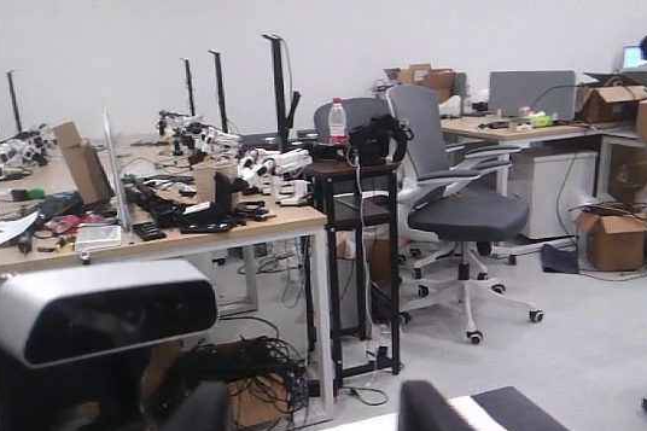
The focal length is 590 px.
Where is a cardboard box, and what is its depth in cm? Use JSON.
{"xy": [599, 103], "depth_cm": 331.1}
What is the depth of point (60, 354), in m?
0.186
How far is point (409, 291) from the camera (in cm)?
303.5
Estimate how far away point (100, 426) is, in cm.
20.7
